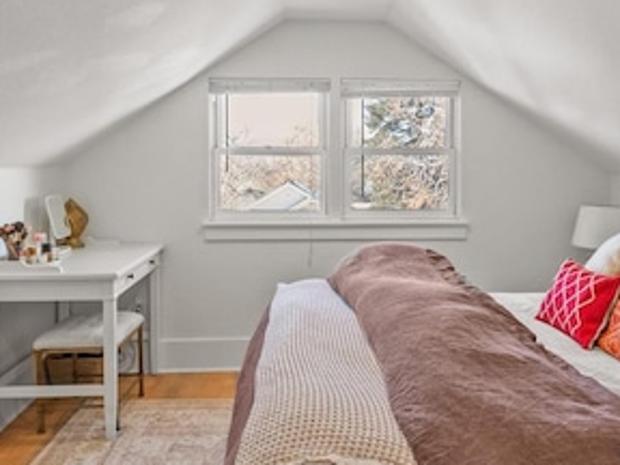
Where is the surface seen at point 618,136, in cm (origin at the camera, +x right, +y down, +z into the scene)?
(151, -47, 342)

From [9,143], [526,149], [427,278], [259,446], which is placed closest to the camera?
[259,446]

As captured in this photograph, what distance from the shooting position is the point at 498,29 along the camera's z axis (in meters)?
3.01

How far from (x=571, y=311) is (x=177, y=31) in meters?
1.86

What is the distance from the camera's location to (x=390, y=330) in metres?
1.87

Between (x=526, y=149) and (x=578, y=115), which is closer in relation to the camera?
(x=578, y=115)

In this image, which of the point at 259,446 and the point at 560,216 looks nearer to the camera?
the point at 259,446

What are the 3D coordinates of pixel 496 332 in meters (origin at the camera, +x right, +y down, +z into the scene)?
(0.47, 0.25, 1.81)

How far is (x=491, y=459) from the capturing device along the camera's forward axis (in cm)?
125

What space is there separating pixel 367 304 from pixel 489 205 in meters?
2.33

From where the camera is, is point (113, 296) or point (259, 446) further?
point (113, 296)

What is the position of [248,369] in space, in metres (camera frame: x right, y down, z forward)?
(-0.18, 0.40, 2.19)

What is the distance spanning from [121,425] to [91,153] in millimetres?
1600

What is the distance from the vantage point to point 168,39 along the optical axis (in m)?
2.93

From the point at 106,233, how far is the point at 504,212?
93.1 inches

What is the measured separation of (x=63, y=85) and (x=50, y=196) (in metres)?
1.30

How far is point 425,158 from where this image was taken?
440cm

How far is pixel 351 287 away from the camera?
2.48 metres

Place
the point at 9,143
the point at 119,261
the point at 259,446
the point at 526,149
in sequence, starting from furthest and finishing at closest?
the point at 526,149
the point at 119,261
the point at 9,143
the point at 259,446

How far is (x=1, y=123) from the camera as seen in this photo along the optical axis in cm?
267

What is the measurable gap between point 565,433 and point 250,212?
322cm

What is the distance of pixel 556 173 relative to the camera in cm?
428

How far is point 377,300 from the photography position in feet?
7.04
